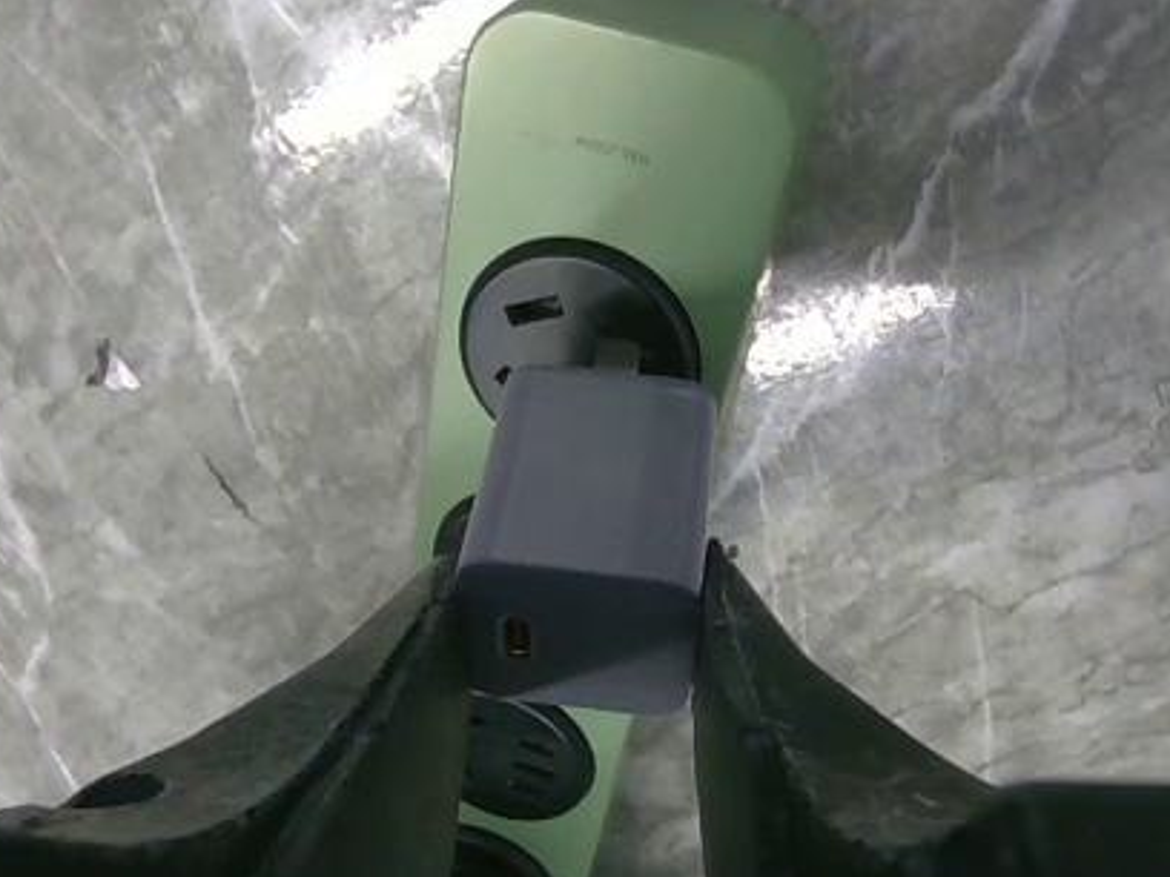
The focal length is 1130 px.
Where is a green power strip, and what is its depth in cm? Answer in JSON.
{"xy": [640, 107], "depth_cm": 14.6}
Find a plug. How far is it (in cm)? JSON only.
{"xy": [577, 588], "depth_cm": 12.8}
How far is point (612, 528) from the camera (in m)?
0.129
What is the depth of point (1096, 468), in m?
0.187
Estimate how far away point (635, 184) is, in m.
0.151
